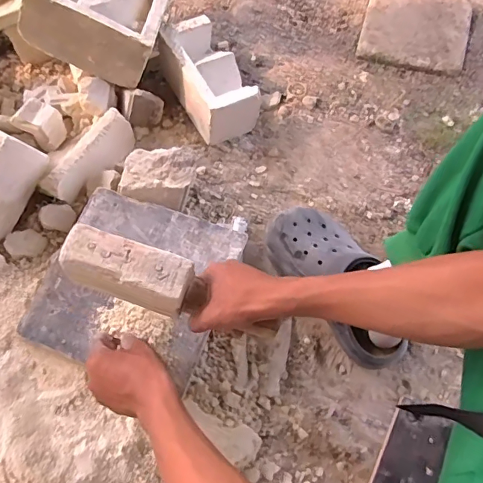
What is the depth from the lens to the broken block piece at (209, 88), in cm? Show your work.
Opposite edges: (171, 25), (241, 136)
True span across the view ≈ 23.8 cm
Span in the image = √((241 - 171)² + (136 - 25)²) = 131 px
Focal length ≈ 460 px
Depth = focal length × true span / span in the image = 460 × 23.8 / 131 = 83.6 cm
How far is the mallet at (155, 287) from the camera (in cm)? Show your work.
Opposite edges: (59, 249), (279, 322)
True span across the view ≈ 25.7 cm
Span in the image = √((279 - 59)² + (322 - 249)²) = 232 px
Depth = focal length × true span / span in the image = 460 × 25.7 / 232 = 51.0 cm
